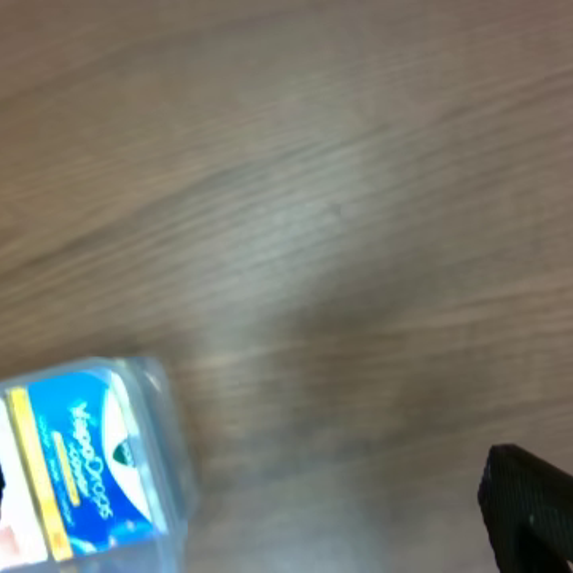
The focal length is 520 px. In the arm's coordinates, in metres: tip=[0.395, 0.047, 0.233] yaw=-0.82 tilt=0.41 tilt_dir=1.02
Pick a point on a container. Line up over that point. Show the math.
Container: at (77, 420)
Spot straight below the gripper: (280, 326)
Error right in the image ≈ -0.125 m
Error up in the image ≈ -0.058 m
Image right, in the arm's axes = (cos(yaw), sin(yaw)) = (cos(-0.82), sin(-0.82)) = (0.682, -0.731)
Image up, in the arm's axes = (-sin(yaw), cos(yaw)) = (0.731, 0.682)
Move = error right × image right + error up × image up = -0.125 × (0.682, -0.731) + (-0.058) × (0.731, 0.682) = (-0.128, 0.052) m
New position = tip + move = (0.395, 0.047) + (-0.128, 0.052) = (0.267, 0.099) m
Distance to move = √((-0.128)² + 0.052²) = 0.138 m
Lined up to begin with (within 0.02 m)? 0.138 ≥ 0.02, so no
